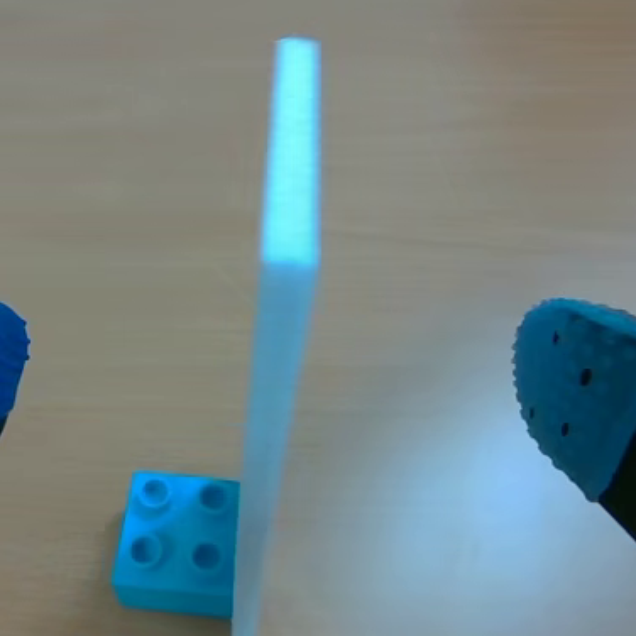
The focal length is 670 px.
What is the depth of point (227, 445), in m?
0.212
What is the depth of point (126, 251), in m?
0.266
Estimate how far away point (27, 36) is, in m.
0.373
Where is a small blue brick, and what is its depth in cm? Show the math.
Position in the image: (178, 547)
Edges: (170, 611), (185, 476)
Apparent size = √((185 − 170)² + (611 − 476)²) = 136 px
True size ≈ 3.5 cm
Depth = focal length × true size / apparent size = 670 × 3.5 / 136 = 17.2 cm
